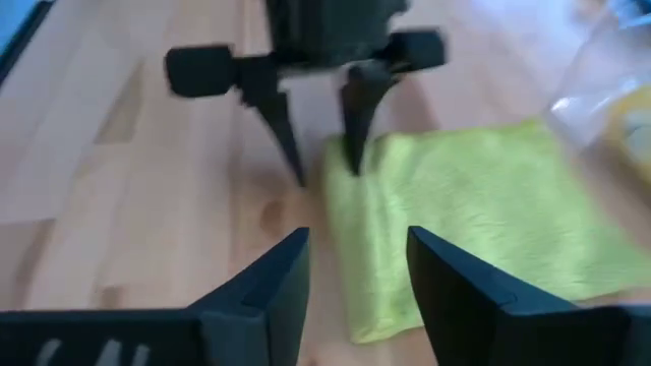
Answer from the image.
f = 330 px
Q1. What distance is the spot at pixel 606,193 from the camera at? Reply in plain English.
A1. The distance from the camera to the spot at pixel 606,193 is 26 centimetres.

Q2. Could you estimate how far the spot at pixel 67,165 is from the camera? Reply in plain English.
A2. The depth at the spot at pixel 67,165 is 26 centimetres.

Q3. Where along the depth axis is the spot at pixel 260,240, counting from the camera? Reply in plain English.
A3. The spot at pixel 260,240 has a depth from the camera of 23 centimetres.

Q4. Is the spot at pixel 370,221 nearer to the camera than the spot at pixel 469,258, or the other way round? Reply in plain English.
A4. The nearer to the camera, of the spot at pixel 469,258 and the spot at pixel 370,221, is the spot at pixel 469,258.

Q5. Which is at a greater distance from the camera, the spot at pixel 434,74 or the spot at pixel 336,252? Reply in plain English.
A5. Of the spot at pixel 434,74 and the spot at pixel 336,252, the one with the larger depth is the spot at pixel 434,74.

